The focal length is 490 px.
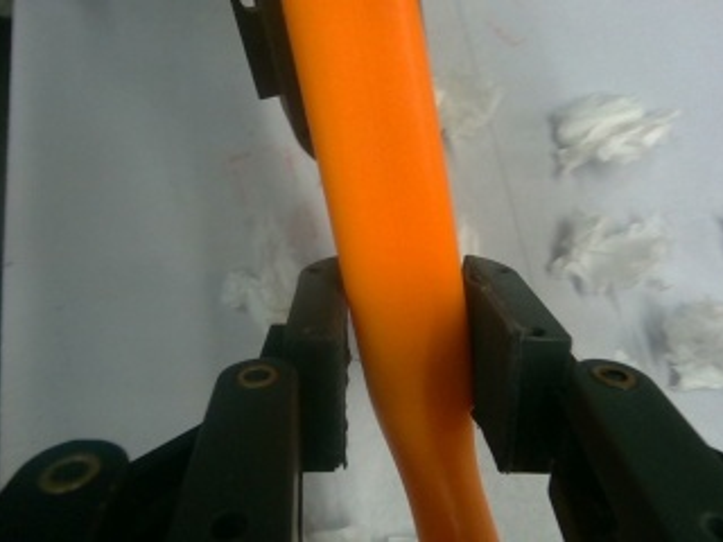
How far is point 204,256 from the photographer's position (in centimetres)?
18.8

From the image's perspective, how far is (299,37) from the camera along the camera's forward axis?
7.6cm

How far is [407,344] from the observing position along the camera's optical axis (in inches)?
3.45

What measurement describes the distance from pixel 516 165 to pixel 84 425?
19.8 centimetres

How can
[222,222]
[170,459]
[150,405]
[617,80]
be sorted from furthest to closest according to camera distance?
1. [617,80]
2. [222,222]
3. [150,405]
4. [170,459]

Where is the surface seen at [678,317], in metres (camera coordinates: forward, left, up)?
(0.203, -0.132, -0.019)

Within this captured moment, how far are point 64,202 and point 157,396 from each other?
0.083 meters

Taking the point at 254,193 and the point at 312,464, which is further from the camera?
the point at 254,193

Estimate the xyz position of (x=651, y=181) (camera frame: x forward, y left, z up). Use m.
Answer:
(0.226, -0.135, 0.041)

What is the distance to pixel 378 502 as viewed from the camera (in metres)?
0.171

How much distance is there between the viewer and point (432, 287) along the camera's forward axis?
0.280 feet

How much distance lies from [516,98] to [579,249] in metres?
0.078

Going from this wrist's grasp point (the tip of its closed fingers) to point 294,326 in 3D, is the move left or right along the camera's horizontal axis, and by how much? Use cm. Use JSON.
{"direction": "left", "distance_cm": 1.9}

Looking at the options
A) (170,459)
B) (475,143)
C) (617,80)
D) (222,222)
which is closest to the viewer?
(170,459)

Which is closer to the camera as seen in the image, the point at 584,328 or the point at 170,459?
the point at 170,459

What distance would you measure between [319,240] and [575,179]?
0.391ft

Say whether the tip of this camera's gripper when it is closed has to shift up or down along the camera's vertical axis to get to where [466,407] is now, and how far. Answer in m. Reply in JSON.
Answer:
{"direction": "down", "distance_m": 0.019}

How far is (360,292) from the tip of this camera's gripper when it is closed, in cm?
2.7

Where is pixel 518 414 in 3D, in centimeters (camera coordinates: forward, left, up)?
(7.5, -2.4, -2.2)

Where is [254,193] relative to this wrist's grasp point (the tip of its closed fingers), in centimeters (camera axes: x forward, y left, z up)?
(8.6, 5.2, 3.8)

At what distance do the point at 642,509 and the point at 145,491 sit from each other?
2.24 inches

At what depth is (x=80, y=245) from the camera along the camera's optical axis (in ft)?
0.599

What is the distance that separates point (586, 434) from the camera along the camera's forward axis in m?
0.063

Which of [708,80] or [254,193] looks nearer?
[254,193]

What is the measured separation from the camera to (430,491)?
96 millimetres

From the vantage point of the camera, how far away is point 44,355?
0.170m

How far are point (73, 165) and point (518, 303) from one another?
7.17 inches
